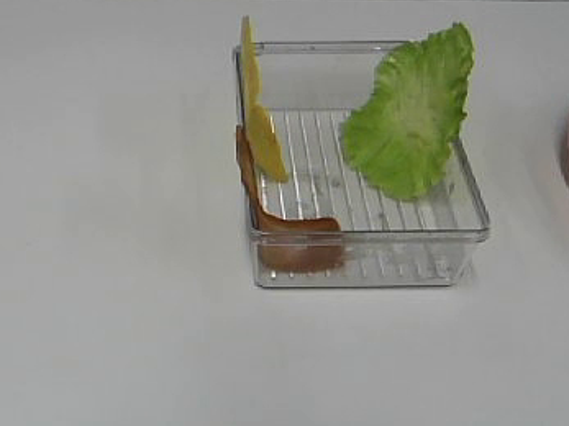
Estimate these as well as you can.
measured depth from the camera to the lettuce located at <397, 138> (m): 0.513
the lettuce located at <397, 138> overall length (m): 0.098
